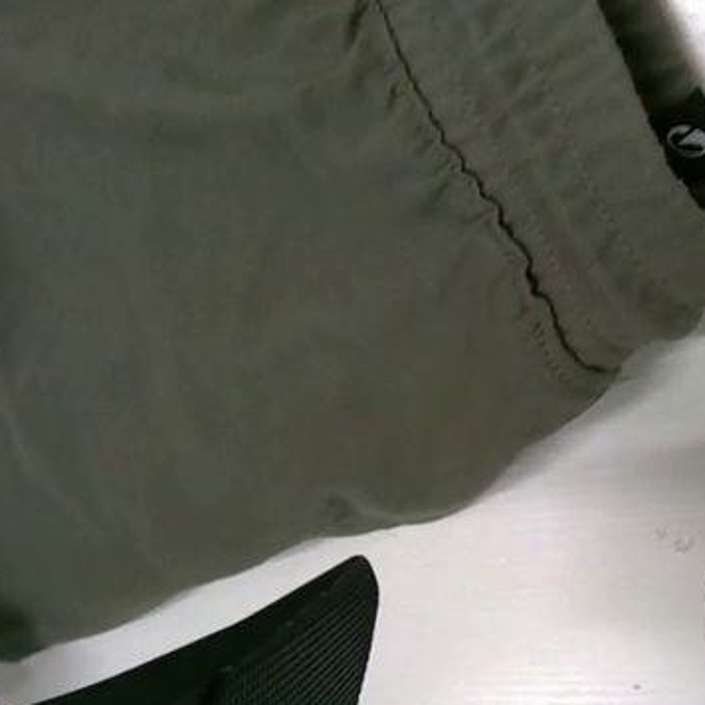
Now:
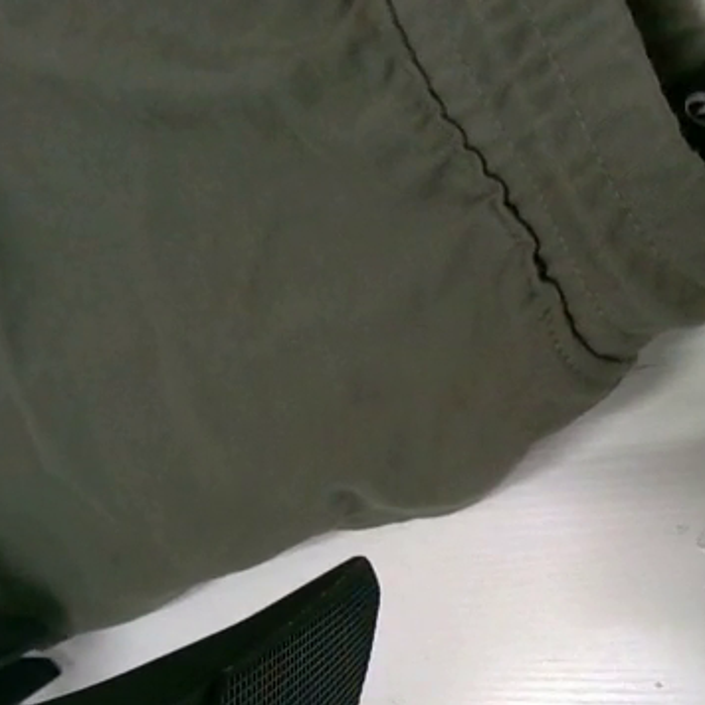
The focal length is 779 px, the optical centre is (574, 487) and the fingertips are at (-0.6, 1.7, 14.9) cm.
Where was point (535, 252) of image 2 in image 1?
[528, 269]
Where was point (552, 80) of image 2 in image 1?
[547, 111]
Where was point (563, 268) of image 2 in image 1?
[554, 284]
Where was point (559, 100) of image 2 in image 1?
[553, 129]
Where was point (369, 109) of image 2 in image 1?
[371, 133]
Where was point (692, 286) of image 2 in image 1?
[674, 302]
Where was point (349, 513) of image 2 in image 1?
[338, 519]
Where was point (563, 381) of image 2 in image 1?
[552, 390]
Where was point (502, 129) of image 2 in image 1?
[498, 155]
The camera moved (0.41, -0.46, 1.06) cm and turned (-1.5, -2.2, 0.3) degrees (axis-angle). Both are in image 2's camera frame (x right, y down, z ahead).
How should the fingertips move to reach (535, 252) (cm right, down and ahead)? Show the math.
Same point in image 1: (528, 269)
Lens distortion: small, but the shift is too small to rely on once the turn is undone
Estimated depth ~ 17.6 cm
Right of the camera = (x - centre x) * depth / focal length = (535 - 574) * 17.6 / 779 = -0.9 cm
Down from the camera = (y - centre y) * depth / focal length = (252 - 487) * 17.6 / 779 = -5.3 cm
From the fingertips = (right, down, depth) - fingertips = (-0.9, -5.3, 17.6) - (-0.6, 1.7, 14.9) = (-0.3, -7.0, 2.7) cm
Between the fingers? no
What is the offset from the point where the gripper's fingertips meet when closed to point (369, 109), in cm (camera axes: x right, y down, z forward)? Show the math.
Same point in image 1: (371, 133)
Lens distortion: small
Corrected for the turn = (371, 133) rotated by (1.5, 2.2, -0.3) degrees = (398, 113)
Shift in x = 398 - 369 = 29 px
Pixels from centre = 398 - 574 = -176 px
Depth = (focal length * move right - pixels from centre * move ahead) / shift = (779 * 0.41 - (-176) * 1.06) / 29 = (319.39 - (-186.56)) / 29 = 505.95 / 29 = 17.4 cm
Right of the camera = (x - centre x) * depth / focal length = (369 - 574) * 17.4 / 779 = -4.6 cm
Down from the camera = (y - centre y) * depth / focal length = (109 - 487) * 17.4 / 779 = -8.4 cm
From the fingertips = (right, down, depth) - fingertips = (-4.6, -8.4, 17.4) - (-0.6, 1.7, 14.9) = (-4.0, -10.1, 2.5) cm
Between the fingers? no
